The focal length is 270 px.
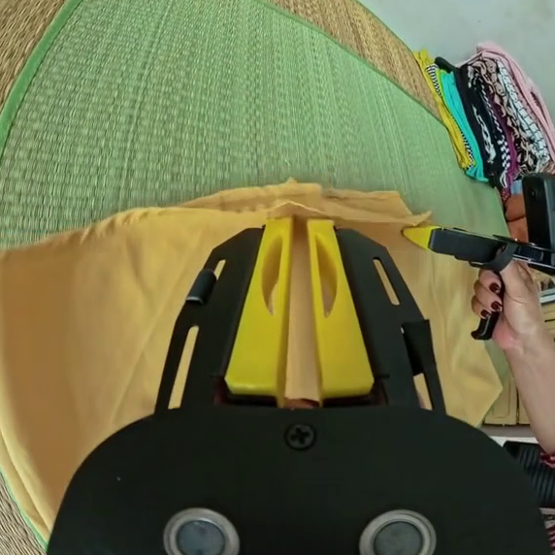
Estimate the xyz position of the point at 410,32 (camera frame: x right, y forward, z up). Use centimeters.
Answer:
(50.1, 67.2, 91.6)

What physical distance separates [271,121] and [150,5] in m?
0.25

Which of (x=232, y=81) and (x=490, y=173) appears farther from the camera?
(x=490, y=173)

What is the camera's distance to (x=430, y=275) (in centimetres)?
45.1

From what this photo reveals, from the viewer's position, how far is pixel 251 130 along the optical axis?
30.6cm

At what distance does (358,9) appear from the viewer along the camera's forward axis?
21.60 inches

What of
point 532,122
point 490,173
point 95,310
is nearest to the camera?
point 95,310

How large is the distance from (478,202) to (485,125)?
29.8 centimetres

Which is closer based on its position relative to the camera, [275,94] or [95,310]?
[95,310]

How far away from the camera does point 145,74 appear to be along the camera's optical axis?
0.23m

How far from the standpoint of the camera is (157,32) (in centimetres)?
23.3

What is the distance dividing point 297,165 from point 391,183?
0.779 ft

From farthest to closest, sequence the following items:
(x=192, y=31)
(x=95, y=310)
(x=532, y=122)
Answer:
(x=532, y=122) > (x=192, y=31) > (x=95, y=310)

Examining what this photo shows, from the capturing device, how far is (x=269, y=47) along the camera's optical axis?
33.6cm

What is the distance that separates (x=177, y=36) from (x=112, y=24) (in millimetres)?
89

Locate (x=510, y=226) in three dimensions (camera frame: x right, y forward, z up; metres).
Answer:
(1.200, 1.062, 0.213)

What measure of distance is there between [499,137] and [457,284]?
0.63m

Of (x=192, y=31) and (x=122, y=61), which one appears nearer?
(x=122, y=61)

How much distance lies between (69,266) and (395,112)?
0.70 meters

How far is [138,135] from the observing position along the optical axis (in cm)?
22.8

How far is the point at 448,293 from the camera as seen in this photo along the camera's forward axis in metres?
0.50

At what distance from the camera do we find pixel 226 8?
29.2 cm

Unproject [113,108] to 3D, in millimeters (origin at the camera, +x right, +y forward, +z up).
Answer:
(-172, 211, 160)
